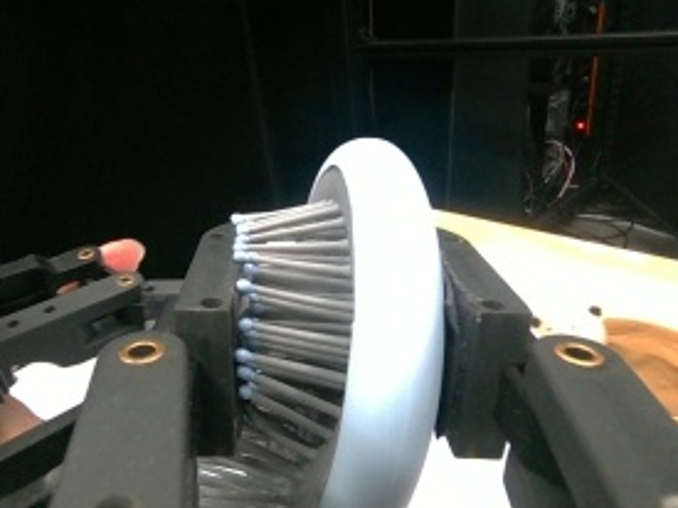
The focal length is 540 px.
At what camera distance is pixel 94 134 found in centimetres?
108.6

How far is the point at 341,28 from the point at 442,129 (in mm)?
379

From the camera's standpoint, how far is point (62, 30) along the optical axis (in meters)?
0.984

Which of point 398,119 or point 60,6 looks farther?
point 398,119

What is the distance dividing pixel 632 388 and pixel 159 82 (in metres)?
1.252

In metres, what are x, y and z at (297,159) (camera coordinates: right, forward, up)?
(-0.124, 1.542, 0.274)

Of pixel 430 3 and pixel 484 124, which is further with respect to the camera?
pixel 484 124

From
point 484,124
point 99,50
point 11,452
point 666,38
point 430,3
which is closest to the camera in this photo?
point 11,452

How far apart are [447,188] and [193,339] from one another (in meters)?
1.503

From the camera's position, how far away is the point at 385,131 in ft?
5.194

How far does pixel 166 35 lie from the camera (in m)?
1.154

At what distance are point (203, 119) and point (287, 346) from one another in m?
1.284

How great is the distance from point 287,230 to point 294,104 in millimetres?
1441

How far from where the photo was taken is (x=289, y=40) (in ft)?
4.634

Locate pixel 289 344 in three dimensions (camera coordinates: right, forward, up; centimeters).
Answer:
(-0.8, 8.8, -1.5)

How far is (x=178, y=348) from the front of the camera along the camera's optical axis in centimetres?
6.9

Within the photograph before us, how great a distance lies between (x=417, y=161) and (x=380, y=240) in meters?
1.514

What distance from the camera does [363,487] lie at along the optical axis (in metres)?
0.073

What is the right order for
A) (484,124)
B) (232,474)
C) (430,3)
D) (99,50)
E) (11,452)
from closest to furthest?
1. (11,452)
2. (232,474)
3. (99,50)
4. (430,3)
5. (484,124)

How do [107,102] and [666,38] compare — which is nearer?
[666,38]

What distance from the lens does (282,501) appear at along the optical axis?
89 millimetres

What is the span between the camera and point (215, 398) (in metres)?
0.078

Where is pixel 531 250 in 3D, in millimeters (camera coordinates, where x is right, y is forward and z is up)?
(183, 534, 4)
